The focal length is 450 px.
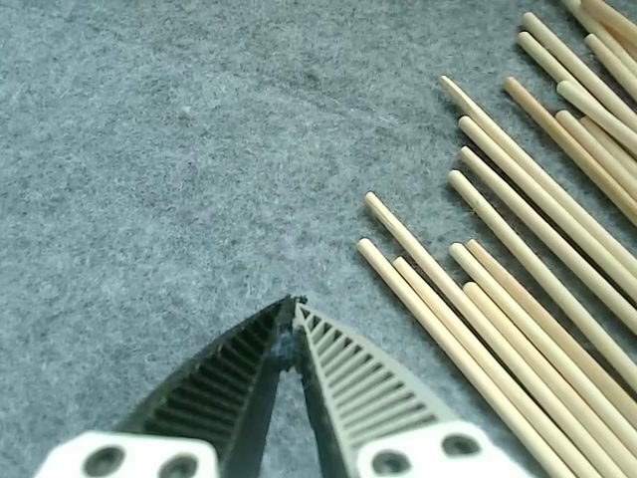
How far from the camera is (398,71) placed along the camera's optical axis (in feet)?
0.662

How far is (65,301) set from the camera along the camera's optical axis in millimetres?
170

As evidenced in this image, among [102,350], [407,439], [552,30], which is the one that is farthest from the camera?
[552,30]

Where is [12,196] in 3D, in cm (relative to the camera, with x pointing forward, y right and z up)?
(19.0, -12.9, 1.9)

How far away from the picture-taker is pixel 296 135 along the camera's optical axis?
194mm

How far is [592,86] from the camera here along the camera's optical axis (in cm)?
18.6

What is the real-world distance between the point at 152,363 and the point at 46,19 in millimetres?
193

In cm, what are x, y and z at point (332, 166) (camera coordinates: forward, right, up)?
(18.6, 0.6, 3.1)

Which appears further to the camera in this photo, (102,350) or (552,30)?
(552,30)

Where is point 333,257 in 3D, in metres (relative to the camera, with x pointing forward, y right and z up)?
(0.170, 0.006, -0.006)

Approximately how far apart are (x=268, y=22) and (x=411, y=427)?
201mm

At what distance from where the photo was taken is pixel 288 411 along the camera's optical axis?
0.149 m

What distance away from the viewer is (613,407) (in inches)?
5.57

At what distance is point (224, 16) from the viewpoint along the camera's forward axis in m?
0.224

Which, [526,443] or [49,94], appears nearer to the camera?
[526,443]

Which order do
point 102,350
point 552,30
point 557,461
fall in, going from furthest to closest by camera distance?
1. point 552,30
2. point 102,350
3. point 557,461

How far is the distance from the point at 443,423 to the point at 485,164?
0.121 meters

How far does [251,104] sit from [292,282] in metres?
0.087

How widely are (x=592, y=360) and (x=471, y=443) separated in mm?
94

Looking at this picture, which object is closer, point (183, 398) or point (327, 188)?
point (183, 398)

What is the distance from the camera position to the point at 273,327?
118 mm

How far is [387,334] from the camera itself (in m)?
0.158

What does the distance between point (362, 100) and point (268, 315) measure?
0.380 ft
